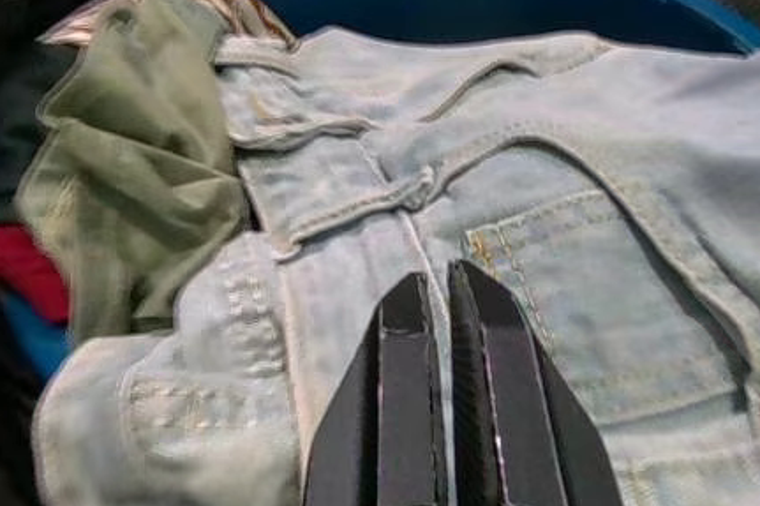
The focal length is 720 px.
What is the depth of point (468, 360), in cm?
9.0
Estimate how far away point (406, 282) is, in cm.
10.5
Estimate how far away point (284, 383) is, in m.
0.167
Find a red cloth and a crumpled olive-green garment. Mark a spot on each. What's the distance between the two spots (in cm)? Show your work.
Red cloth: at (7, 270), depth ≈ 21.6 cm
Crumpled olive-green garment: at (120, 159), depth ≈ 23.3 cm
Difference in the image plane ≈ 4.5 cm
Depth difference = 23.3 − 21.6 = 1.7 cm
Total distance = √(difference in the image plane² + depth difference²) = √(4.5² + 1.7²) = 4.8 cm
